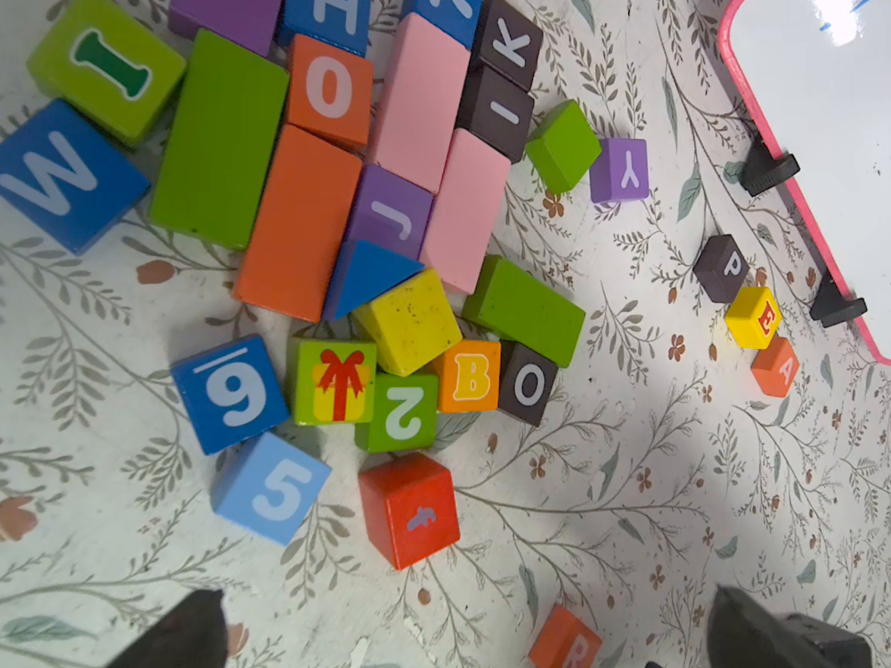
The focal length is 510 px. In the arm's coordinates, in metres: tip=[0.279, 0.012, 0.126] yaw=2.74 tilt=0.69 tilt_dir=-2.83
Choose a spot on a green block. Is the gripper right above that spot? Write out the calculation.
Green block: at (102, 64)
Spot straight below the gripper: (322, 464)
Error right in the image ≈ -0.062 m
Error up in the image ≈ 0.118 m
Image right, in the arm's axes = (cos(yaw), sin(yaw)) = (cos(2.74), sin(2.74)) = (-0.920, 0.391)
Image up, in the arm's axes = (-sin(yaw), cos(yaw)) = (-0.391, -0.920)
Move = error right × image right + error up × image up = -0.062 × (-0.920, 0.391) + 0.118 × (-0.391, -0.920) = (0.011, -0.133) m
Target = tip + move = (0.279, 0.012) + (0.011, -0.133) = (0.290, -0.121) m
Length of the move = √(0.011² + (-0.133)²) = 0.133 m
Lined up (within 0.02 m)? 0.133 ≥ 0.02, so no
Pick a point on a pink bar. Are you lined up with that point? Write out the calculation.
Pink bar: at (476, 172)
Spot straight below the gripper: (322, 464)
Error right in the image ≈ 0.067 m
Error up in the image ≈ 0.109 m
Image right, in the arm's axes = (cos(yaw), sin(yaw)) = (cos(2.74), sin(2.74)) = (-0.920, 0.391)
Image up, in the arm's axes = (-sin(yaw), cos(yaw)) = (-0.391, -0.920)
Move = error right × image right + error up × image up = 0.067 × (-0.920, 0.391) + 0.109 × (-0.391, -0.920) = (-0.104, -0.074) m
Target = tip + move = (0.279, 0.012) + (-0.104, -0.074) = (0.175, -0.062) m
Length of the move = √((-0.104)² + (-0.074)²) = 0.128 m
Lined up (within 0.02 m)? 0.128 ≥ 0.02, so no
